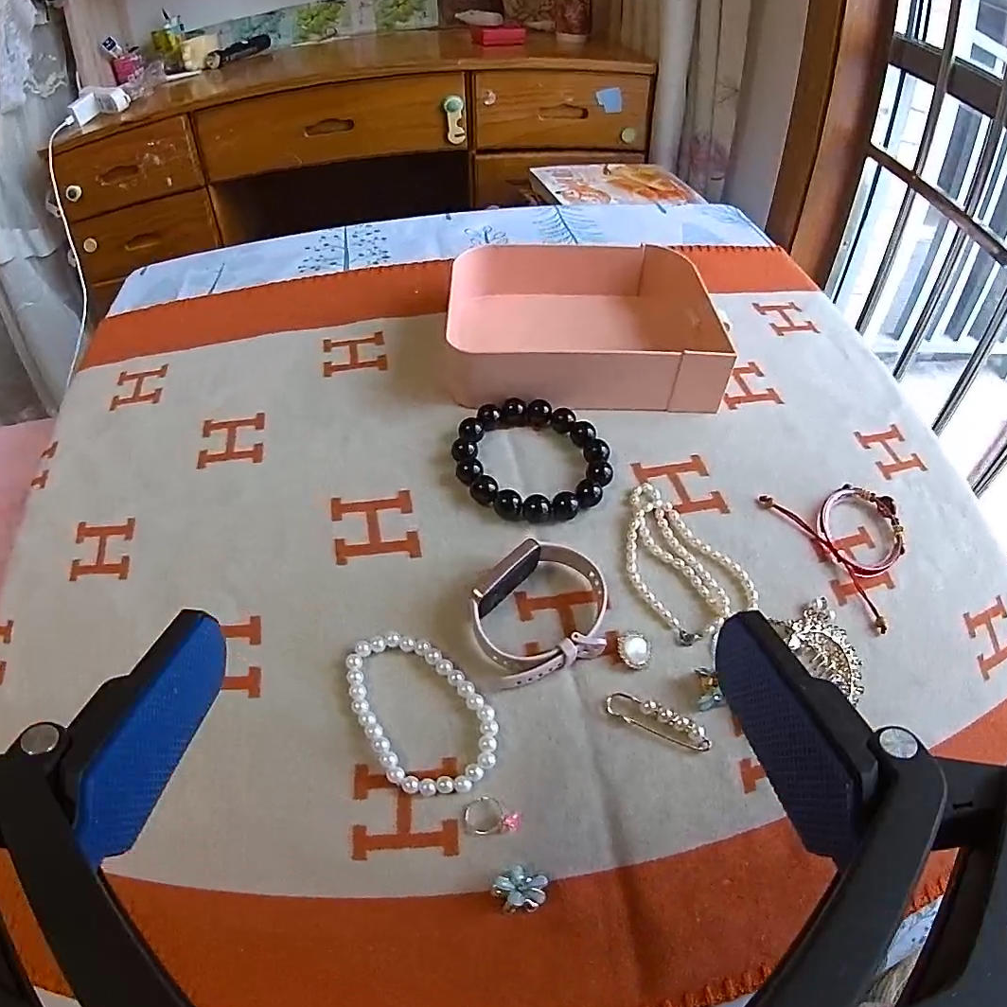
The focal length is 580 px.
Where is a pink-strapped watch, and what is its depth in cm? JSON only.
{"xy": [492, 588], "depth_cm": 26.0}
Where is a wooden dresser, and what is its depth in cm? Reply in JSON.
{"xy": [339, 131], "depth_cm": 90.0}
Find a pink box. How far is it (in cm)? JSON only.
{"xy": [612, 327], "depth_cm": 41.5}
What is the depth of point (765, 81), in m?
0.75
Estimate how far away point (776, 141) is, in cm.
77.7
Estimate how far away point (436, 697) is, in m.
0.25
